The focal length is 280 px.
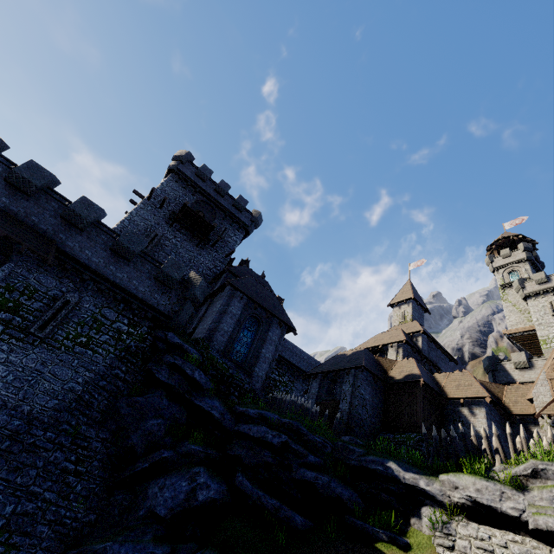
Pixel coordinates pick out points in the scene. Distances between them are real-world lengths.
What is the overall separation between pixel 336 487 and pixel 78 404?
510 inches

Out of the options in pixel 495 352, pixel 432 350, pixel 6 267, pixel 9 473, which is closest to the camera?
pixel 9 473

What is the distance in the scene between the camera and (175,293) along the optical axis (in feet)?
59.9

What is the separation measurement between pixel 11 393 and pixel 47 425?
212 centimetres

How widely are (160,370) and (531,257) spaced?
59090mm

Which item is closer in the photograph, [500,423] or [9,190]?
[9,190]

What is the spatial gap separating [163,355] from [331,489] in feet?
36.4

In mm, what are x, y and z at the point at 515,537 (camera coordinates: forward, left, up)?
(9406, -8098, -8862)

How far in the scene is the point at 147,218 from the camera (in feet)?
83.5

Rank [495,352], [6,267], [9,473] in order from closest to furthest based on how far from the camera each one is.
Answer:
[9,473] → [6,267] → [495,352]

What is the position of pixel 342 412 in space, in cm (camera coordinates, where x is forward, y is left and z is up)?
(2100, -495, -1027)

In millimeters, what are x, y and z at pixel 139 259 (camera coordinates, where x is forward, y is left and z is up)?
(17672, 8753, 1132)

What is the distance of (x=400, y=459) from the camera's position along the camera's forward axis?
14.9 meters

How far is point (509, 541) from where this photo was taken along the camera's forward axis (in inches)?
369

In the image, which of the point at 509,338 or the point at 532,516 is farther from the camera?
the point at 509,338

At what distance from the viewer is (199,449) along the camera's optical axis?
13.6m

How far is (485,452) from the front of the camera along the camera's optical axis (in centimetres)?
1371

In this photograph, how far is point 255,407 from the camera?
15758 mm

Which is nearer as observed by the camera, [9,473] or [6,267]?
[9,473]

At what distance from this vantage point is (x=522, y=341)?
4075 cm

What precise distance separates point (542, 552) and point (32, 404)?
20.3 m

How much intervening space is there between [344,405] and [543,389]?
41.4 ft

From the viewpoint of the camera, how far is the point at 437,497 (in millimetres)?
11484
